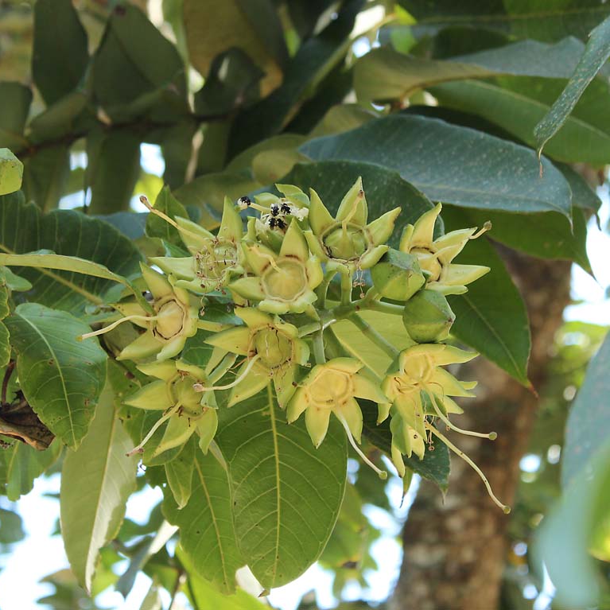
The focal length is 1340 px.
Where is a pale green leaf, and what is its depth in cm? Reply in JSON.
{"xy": [95, 491], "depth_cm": 56.5}
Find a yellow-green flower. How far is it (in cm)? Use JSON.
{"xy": [335, 401], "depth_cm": 45.5}
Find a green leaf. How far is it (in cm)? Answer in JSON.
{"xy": [453, 163], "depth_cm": 55.5}
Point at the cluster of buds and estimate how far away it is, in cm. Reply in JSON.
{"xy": [298, 319], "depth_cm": 45.2}
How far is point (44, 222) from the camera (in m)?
0.545
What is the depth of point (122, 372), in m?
0.507
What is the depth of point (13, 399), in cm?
50.2
